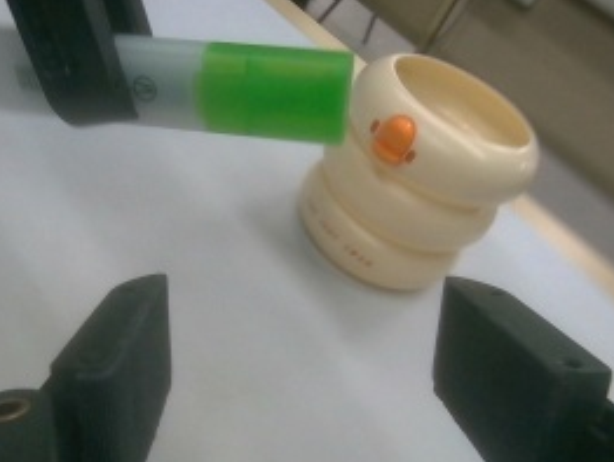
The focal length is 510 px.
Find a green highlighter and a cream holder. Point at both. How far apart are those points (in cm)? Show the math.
Green highlighter: pixel (249, 90), depth ≈ 13.3 cm
Cream holder: pixel (408, 188), depth ≈ 24.4 cm
Gap in the image plane ≈ 7.5 cm
Depth gap = 24.4 − 13.3 = 11.1 cm
Distance = √(gap in the image plane² + depth gap²) = √(7.5² + 11.1²) = 13.4 cm
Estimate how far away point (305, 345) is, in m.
0.25
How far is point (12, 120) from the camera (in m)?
0.28
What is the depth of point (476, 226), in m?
0.26
